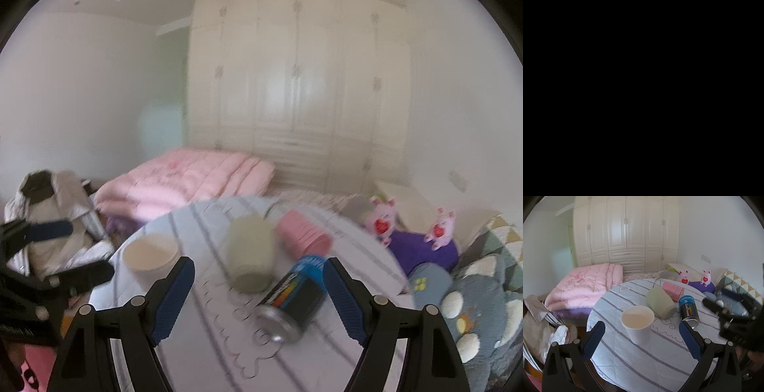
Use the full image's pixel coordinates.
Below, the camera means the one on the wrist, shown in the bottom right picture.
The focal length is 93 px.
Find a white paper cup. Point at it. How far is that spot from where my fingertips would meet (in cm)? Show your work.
Where the fingertips would meet: pixel (641, 319), depth ≈ 13.1 cm
White paper cup: pixel (637, 323), depth ≈ 18.2 cm
Ahead = object depth - fingertip depth = 18.2 - 13.1 = 5.1 cm
Right of the fingertips ≈ -0.7 cm
Down from the fingertips ≈ 2.2 cm
Distance = √(ahead² + right² + down²) = √(5.1² + (-0.7)² + 2.2²) = 5.6 cm
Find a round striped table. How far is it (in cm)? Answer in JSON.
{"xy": [637, 359], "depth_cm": 19.0}
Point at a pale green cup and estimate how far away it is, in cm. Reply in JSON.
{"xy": [660, 305], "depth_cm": 28.6}
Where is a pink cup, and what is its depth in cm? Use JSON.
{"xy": [673, 291], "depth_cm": 35.5}
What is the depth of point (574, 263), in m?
2.545
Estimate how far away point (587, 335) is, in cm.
7.2
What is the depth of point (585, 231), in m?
1.318
